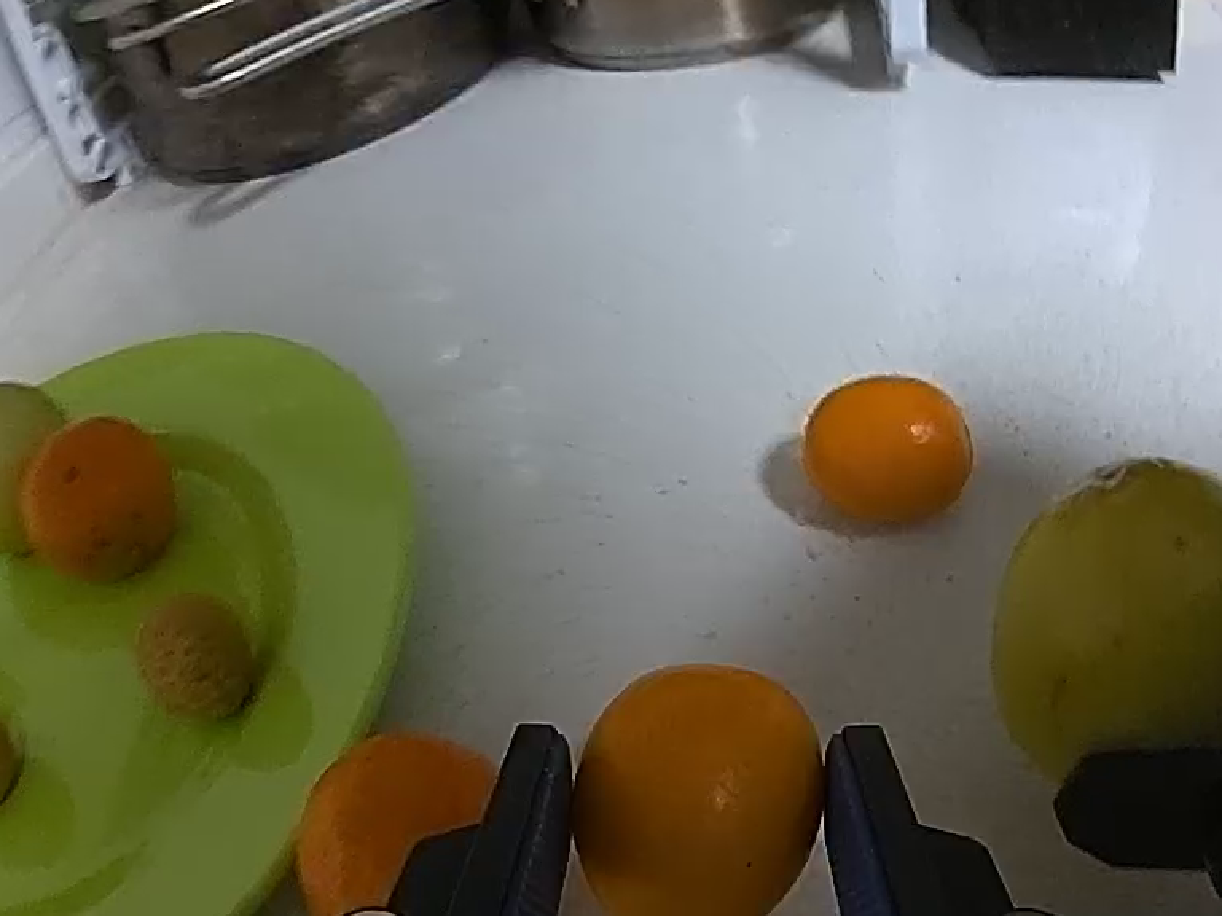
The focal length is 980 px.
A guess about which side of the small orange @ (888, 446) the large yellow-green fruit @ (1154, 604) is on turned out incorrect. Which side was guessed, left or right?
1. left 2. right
1

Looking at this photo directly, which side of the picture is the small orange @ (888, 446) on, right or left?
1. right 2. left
1

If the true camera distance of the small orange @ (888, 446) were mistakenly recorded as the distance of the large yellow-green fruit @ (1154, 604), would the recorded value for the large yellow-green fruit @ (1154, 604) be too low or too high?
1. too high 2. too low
1

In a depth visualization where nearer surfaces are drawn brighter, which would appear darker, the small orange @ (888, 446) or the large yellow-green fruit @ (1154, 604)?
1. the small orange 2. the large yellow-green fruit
1

